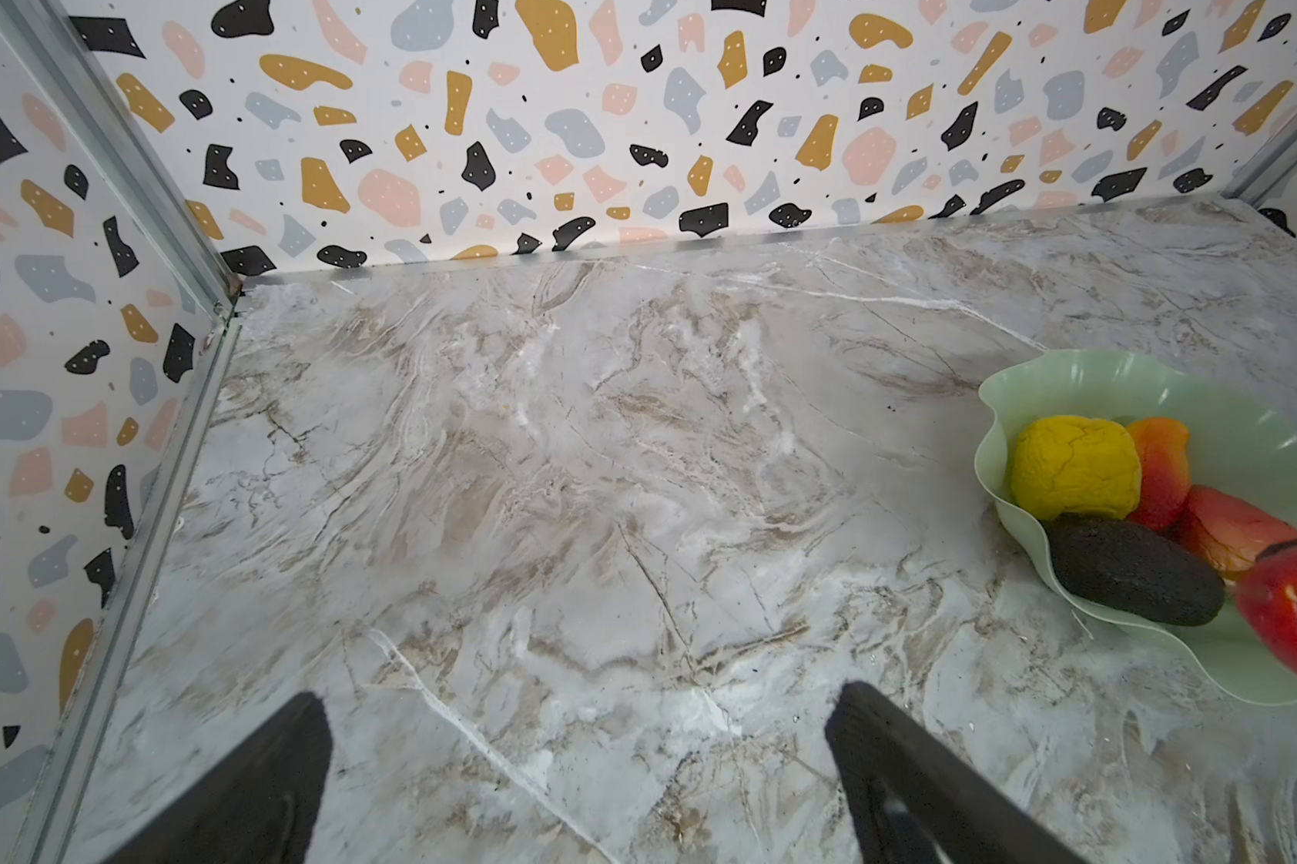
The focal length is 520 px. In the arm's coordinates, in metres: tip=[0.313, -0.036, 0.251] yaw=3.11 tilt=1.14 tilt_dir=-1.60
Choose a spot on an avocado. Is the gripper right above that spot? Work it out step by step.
Avocado: at (1120, 567)
Going straight down, the gripper lands at: (579, 816)
Offset right in the picture: about 0.328 m
Offset up in the picture: about 0.108 m
Picture right, in the arm's axes = (cos(yaw), sin(yaw)) = (cos(3.11), sin(3.11)) = (-1.000, 0.032)
Picture up, in the arm's axes = (-sin(yaw), cos(yaw)) = (-0.032, -1.000)
Move = offset right * picture right + offset up * picture up = 0.328 * (-1.000, 0.032) + 0.108 * (-0.032, -1.000) = (-0.331, -0.098) m
New position = tip + move = (0.313, -0.036) + (-0.331, -0.098) = (-0.018, -0.134) m
Length of the move = sqrt((-0.331)^2 + (-0.098)^2) = 0.345 m
Lined up (within 0.02 m)? 0.345 >= 0.02, so no
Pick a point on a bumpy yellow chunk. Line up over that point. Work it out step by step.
Bumpy yellow chunk: at (1074, 467)
Going straight down, the gripper lands at: (579, 816)
Offset right in the picture: about 0.326 m
Offset up in the picture: about 0.166 m
Picture right, in the arm's axes = (cos(yaw), sin(yaw)) = (cos(3.11), sin(3.11)) = (-1.000, 0.032)
Picture up, in the arm's axes = (-sin(yaw), cos(yaw)) = (-0.032, -1.000)
Move = offset right * picture right + offset up * picture up = 0.326 * (-1.000, 0.032) + 0.166 * (-0.032, -1.000) = (-0.331, -0.156) m
New position = tip + move = (0.313, -0.036) + (-0.331, -0.156) = (-0.018, -0.192) m
Length of the move = sqrt((-0.331)^2 + (-0.156)^2) = 0.366 m
Lined up before the move (within 0.02 m)? 0.366 >= 0.02, so no
